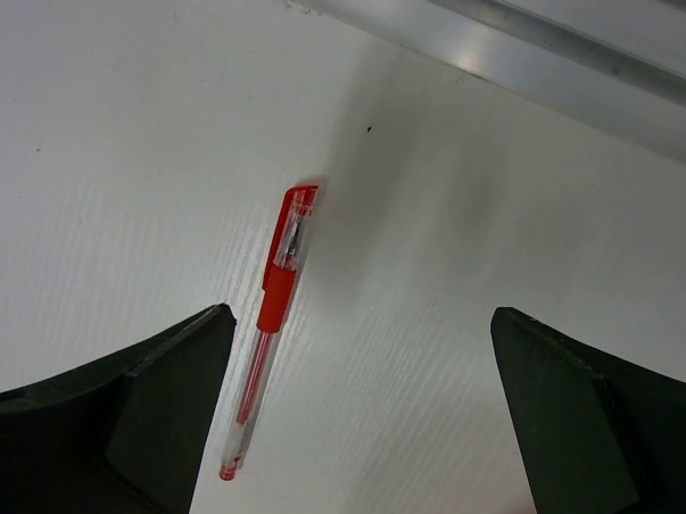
> What direction, left or right, puts the gripper in line with the red pen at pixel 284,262?
left
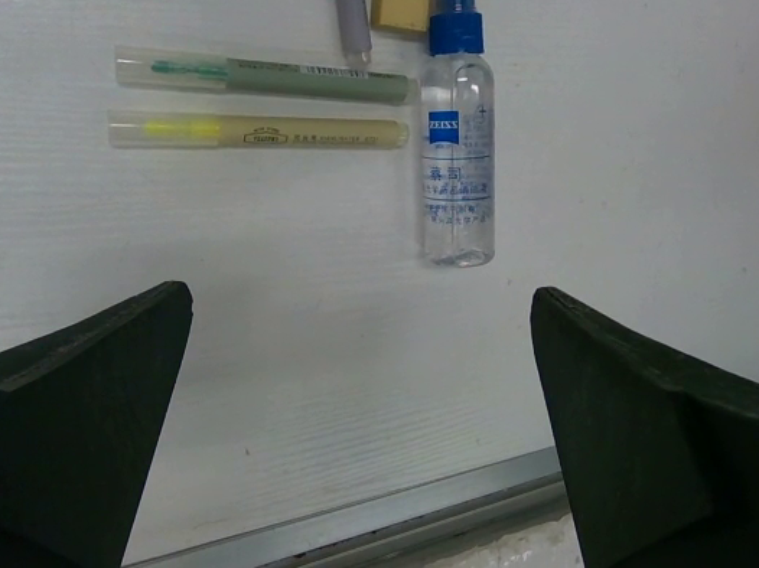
> What direction, left or right, puts the gripper in line with the green highlighter at pixel 139,67?
left
